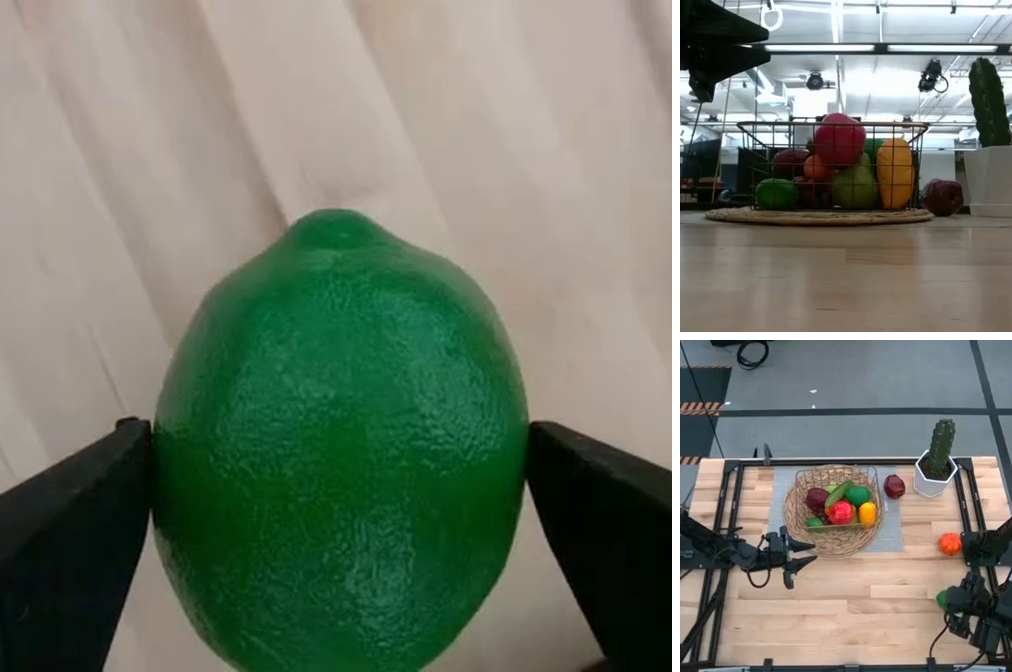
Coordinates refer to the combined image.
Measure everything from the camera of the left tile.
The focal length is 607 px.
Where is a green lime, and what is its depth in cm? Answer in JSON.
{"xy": [340, 448], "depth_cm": 8.5}
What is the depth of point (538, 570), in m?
0.194
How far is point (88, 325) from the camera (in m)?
0.180
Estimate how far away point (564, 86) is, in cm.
19.4
